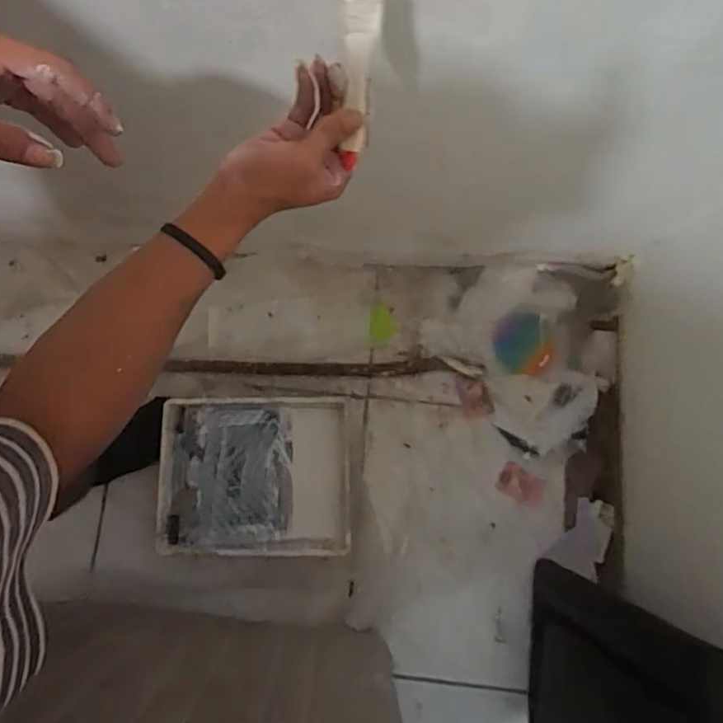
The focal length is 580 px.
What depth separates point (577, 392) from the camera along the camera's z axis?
3.747ft

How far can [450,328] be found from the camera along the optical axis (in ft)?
3.882

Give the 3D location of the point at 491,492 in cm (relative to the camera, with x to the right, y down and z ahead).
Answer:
(24.8, 23.7, 117.1)

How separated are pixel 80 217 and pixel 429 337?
689 millimetres

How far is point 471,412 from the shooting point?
118.0 centimetres

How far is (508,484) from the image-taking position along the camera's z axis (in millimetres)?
1175

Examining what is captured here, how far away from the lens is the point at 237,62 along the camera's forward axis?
0.552 m

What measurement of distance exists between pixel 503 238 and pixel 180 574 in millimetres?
841

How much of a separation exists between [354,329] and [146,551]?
1.838 feet

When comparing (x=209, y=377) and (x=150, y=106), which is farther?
(x=209, y=377)

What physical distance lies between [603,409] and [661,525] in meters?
0.220

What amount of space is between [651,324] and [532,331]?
0.217 metres

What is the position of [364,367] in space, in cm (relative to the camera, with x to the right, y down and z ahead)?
(0.6, 0.0, 117.3)

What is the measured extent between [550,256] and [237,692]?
86.9 cm

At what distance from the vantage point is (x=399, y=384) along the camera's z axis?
1192 mm

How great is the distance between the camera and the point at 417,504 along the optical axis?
1.152 meters

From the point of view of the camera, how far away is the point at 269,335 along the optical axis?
117.7 centimetres

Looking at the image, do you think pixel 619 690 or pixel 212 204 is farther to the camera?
pixel 619 690

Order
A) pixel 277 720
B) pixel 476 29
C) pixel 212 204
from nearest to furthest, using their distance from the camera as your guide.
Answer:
pixel 212 204 < pixel 476 29 < pixel 277 720

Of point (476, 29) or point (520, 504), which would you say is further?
point (520, 504)

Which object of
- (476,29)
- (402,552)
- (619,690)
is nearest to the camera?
(476,29)

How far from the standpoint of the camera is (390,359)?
1.178 meters

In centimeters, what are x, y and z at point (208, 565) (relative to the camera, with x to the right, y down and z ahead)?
(-27.0, 34.6, 107.8)
